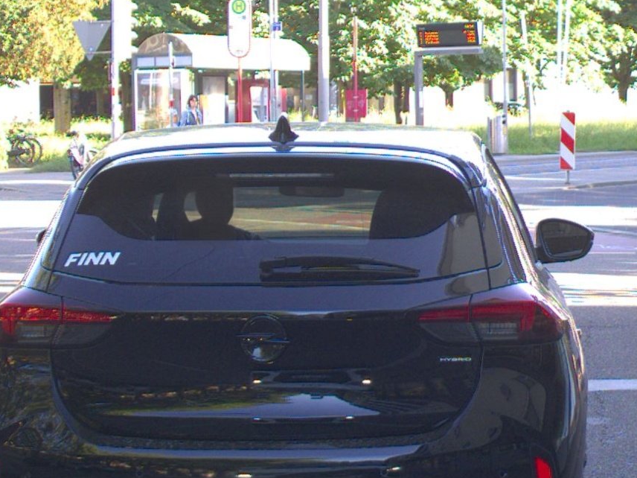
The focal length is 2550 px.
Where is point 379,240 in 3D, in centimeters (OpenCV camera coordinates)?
(16, 1, 661)

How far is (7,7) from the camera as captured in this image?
204 ft

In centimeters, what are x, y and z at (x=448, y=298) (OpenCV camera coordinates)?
(33, 15, 655)

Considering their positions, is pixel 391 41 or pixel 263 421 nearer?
pixel 263 421

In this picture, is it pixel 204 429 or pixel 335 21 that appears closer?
pixel 204 429

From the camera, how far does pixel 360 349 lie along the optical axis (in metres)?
6.57

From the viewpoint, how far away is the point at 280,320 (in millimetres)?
6486

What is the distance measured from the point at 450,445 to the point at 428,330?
292 mm

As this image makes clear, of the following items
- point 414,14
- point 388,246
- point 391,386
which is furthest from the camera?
point 414,14

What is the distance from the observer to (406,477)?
21.1 feet

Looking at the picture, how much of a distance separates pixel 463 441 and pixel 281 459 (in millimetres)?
462

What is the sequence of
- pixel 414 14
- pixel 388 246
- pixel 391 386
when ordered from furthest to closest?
pixel 414 14, pixel 388 246, pixel 391 386

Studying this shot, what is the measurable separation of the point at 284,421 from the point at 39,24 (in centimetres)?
5711

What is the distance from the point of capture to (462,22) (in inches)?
3003

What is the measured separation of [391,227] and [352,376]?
55 centimetres

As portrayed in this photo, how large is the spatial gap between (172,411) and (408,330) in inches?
25.1

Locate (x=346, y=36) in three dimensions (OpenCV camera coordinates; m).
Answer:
(0.71, -5.16, 65.39)

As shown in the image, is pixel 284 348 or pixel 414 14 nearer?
pixel 284 348

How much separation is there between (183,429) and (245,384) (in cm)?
21

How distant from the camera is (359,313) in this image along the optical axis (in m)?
6.55

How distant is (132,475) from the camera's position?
21.3 feet

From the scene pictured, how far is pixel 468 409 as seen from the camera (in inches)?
254

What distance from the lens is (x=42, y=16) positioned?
65.1 meters
